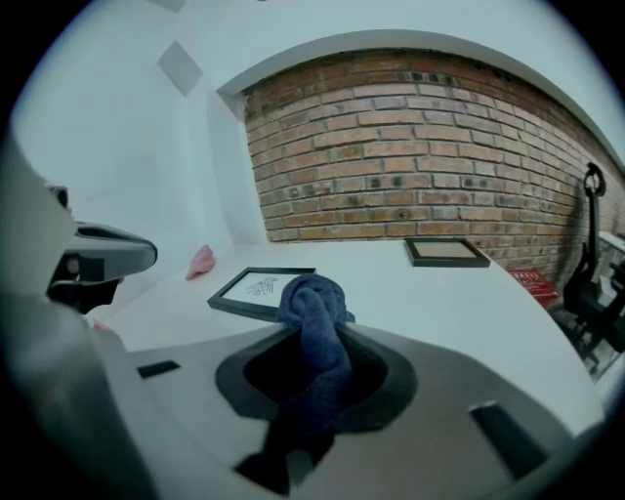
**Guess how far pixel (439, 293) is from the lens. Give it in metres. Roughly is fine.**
approx. 0.16 metres

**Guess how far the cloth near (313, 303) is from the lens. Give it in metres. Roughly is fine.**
approx. 0.10 metres

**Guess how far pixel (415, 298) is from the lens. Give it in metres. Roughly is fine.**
approx. 0.17 metres

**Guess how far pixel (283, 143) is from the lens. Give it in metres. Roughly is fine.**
approx. 0.52 metres

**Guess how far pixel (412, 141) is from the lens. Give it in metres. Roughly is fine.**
approx. 0.39 metres

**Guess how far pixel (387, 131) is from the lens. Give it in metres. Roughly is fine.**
approx. 0.40 metres

